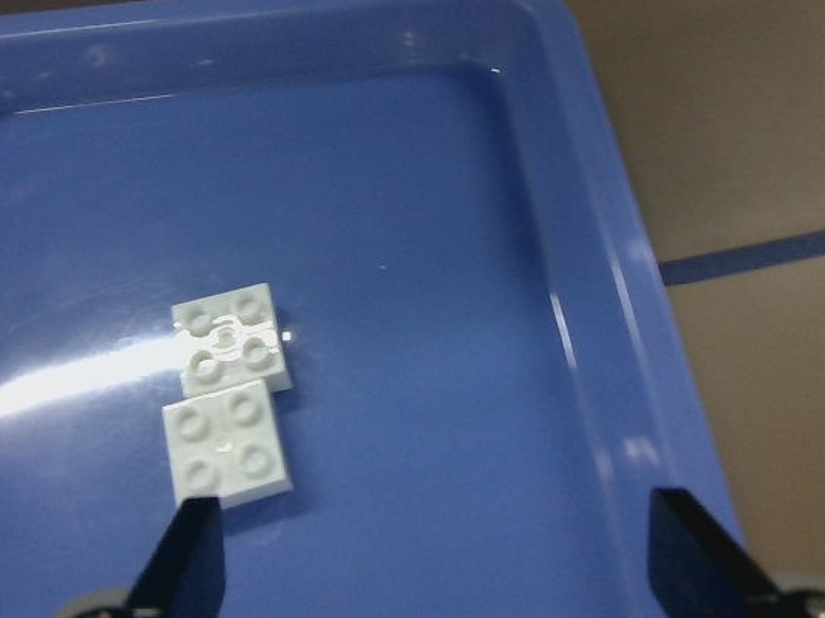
Between the tray seen at 384,148 and the block seen at 227,455, the one closer to the camera is the block.
Width-wise, the block seen at 227,455 comes in at 3 centimeters.
